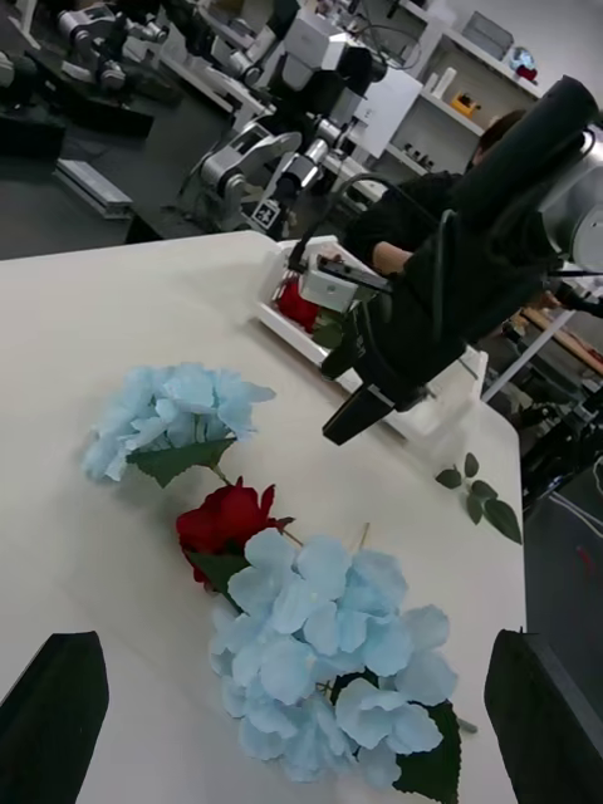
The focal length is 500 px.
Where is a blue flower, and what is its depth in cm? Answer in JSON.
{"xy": [187, 403], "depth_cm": 36.6}
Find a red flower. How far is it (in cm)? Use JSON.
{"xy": [229, 518], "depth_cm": 36.5}
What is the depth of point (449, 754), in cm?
29.1
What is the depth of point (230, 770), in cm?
29.9
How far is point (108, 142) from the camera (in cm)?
332.3
